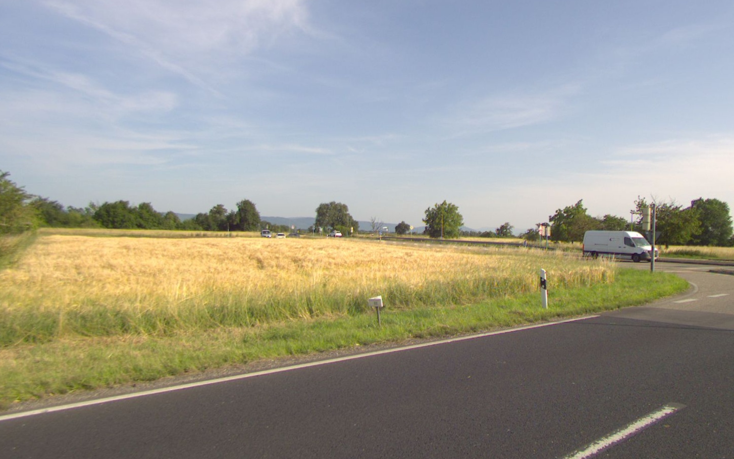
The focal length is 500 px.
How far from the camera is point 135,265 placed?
1684 centimetres

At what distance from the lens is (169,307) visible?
9.11 m

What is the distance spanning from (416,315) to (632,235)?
38.1m

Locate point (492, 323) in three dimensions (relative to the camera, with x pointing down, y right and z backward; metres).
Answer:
(1.68, 2.33, -9.11)

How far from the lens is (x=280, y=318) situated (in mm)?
10110

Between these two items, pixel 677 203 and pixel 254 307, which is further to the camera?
pixel 677 203

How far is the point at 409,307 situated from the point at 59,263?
39.6 ft

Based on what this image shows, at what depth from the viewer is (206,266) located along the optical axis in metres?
18.3

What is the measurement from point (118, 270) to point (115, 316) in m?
7.72

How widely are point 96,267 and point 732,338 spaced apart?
664 inches

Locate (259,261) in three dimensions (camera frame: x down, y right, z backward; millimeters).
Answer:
(1417, -4900, -23125)

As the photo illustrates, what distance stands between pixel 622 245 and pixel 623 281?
25787 millimetres

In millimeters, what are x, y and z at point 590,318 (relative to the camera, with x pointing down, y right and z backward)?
(1776, 4639, -10141)

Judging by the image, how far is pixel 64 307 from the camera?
348 inches

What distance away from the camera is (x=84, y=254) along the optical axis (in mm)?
19444

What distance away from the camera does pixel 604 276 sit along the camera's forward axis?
19.6m

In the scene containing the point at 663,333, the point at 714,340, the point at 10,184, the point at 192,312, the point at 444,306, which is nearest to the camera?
the point at 714,340

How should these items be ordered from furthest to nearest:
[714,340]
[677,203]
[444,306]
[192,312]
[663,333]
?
1. [677,203]
2. [444,306]
3. [192,312]
4. [663,333]
5. [714,340]

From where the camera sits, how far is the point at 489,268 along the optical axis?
1939 cm

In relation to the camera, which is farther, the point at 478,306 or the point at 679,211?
the point at 679,211

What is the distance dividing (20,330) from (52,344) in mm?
750

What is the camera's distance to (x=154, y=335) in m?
8.65

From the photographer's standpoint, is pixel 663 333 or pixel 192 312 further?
pixel 192 312
